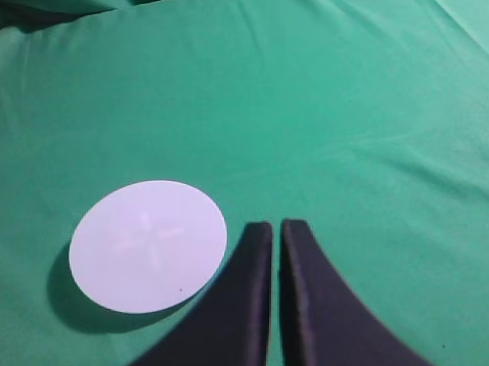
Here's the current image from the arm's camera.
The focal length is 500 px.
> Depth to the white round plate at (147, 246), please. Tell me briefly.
Measured from the camera, the white round plate at (147, 246) is 38.7 cm away.
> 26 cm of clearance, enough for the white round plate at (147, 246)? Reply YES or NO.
YES
